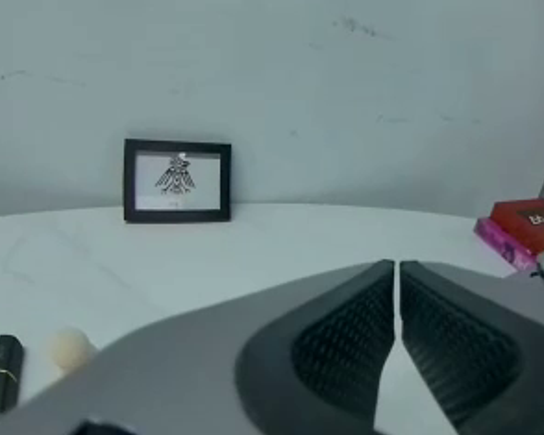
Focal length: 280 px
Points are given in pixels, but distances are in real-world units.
Distance from the spot at x=241, y=36 to the spot at x=313, y=60? No need to be exact. Reply in plain English.
11 cm

Please report the distance between the lens and the spot at x=193, y=208. No need to be exact. Reply in plain English.
Approximately 44 cm.

How far away from the viewer does the spot at x=480, y=352 sit? No need to be exact. Reply in plain English.
It's 6 cm away.

